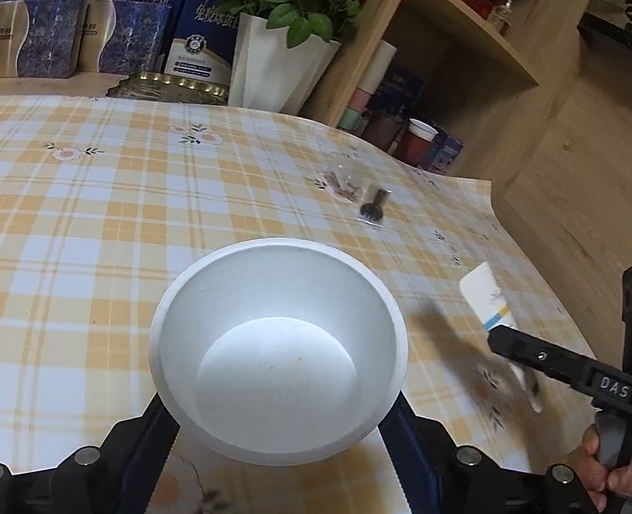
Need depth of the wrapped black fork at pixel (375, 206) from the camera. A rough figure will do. Estimated at 44 cm.
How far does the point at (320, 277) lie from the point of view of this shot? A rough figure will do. The depth is 11 cm.
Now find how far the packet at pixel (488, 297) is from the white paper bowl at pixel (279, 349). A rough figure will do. approx 17 cm
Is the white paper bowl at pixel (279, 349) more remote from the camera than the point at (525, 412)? no
